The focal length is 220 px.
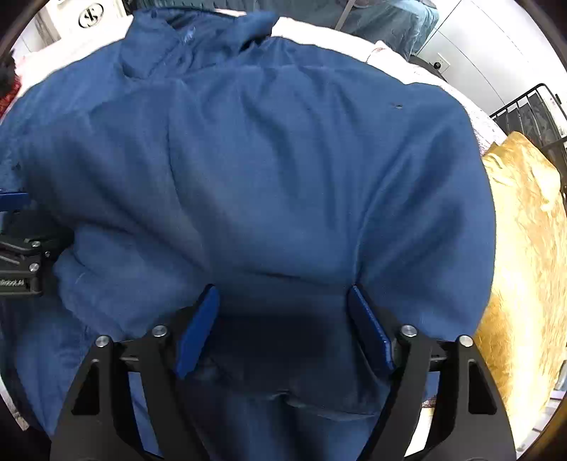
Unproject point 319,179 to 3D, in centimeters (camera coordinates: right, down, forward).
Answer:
(2.1, -3.0, 11.3)

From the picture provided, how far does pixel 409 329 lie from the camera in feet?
0.231

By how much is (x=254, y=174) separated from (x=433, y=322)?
0.128m

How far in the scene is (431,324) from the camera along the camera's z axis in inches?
3.63

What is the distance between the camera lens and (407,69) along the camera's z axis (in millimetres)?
190

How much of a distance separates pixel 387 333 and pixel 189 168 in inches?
4.81

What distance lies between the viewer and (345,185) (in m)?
0.114

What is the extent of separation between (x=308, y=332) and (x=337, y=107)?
135 millimetres

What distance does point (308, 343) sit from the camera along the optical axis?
0.335 ft

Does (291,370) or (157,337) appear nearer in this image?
(157,337)

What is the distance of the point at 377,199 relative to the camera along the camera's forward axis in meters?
0.114

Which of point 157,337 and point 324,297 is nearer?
point 157,337

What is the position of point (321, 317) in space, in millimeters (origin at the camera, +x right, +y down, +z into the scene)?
(22, 43, 108)

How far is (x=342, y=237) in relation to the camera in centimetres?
11.1

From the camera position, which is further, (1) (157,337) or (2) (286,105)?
(2) (286,105)

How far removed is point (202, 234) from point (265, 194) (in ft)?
0.126

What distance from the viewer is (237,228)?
0.345ft
